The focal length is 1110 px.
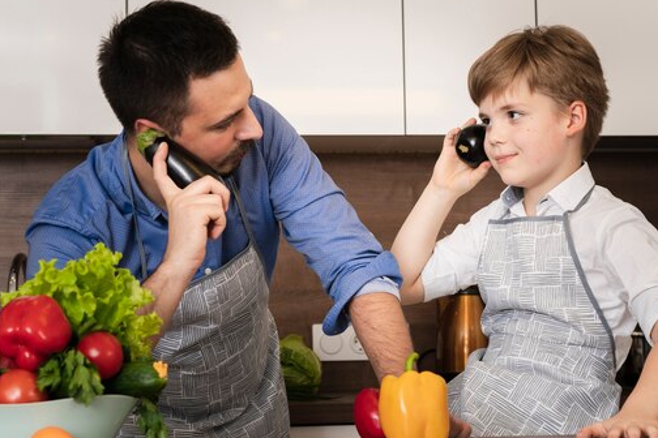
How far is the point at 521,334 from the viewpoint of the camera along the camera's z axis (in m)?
1.83

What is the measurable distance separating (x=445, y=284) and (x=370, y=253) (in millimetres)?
286

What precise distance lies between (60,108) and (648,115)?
138 centimetres

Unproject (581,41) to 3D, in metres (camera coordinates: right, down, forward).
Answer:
(0.45, -0.32, 1.99)

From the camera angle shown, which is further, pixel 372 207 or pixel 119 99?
pixel 372 207

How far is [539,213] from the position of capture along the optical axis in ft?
6.28

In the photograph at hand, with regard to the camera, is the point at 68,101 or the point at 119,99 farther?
the point at 68,101

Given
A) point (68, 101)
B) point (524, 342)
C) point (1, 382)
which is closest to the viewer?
point (1, 382)

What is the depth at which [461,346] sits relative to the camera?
2600 mm

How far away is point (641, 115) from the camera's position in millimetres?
2646

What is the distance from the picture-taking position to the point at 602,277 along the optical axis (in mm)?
1808

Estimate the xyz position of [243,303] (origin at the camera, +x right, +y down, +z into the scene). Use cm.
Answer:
(-15, 14, 191)

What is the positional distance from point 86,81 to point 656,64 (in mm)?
1346

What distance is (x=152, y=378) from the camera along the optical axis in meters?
1.17

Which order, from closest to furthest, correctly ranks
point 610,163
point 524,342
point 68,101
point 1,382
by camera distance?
point 1,382 < point 524,342 < point 68,101 < point 610,163

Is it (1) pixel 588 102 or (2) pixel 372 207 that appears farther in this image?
(2) pixel 372 207

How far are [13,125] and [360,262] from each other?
3.78ft

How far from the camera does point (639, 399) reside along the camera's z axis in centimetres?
148

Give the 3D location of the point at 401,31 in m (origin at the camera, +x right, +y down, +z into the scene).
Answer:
(0.17, -0.44, 2.63)

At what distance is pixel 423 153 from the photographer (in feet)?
9.75

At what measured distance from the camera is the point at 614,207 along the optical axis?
186cm

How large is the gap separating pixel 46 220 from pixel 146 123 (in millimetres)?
227

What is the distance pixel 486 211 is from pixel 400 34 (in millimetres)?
740
